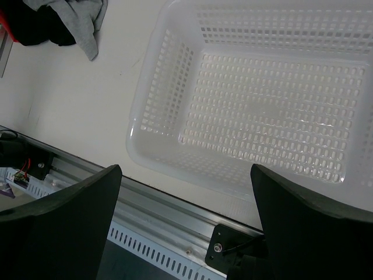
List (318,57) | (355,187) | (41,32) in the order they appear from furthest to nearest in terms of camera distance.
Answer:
(41,32), (318,57), (355,187)

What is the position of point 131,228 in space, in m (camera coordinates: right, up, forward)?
(-0.108, -0.165, 0.439)

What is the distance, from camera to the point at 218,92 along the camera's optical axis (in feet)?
1.328

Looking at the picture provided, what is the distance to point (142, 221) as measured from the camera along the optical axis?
43.2 cm

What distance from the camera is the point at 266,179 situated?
0.121m

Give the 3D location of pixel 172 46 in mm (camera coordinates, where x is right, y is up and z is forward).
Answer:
(-23, 157, 369)

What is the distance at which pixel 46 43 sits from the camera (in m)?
0.595

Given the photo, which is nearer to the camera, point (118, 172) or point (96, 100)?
point (118, 172)

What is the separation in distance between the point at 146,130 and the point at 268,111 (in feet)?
0.658

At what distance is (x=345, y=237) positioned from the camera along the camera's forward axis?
0.061 metres

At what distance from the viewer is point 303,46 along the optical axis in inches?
13.49

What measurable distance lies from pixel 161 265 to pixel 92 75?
431 millimetres

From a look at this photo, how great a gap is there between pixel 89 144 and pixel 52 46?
29.8 centimetres

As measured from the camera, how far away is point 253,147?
1.225 ft

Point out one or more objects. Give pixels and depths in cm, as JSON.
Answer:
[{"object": "basket", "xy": [157, 99], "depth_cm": 36.7}]

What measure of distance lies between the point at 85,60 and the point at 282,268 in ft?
1.898

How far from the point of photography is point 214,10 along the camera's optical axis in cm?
33.7

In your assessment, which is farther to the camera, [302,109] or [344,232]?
[302,109]
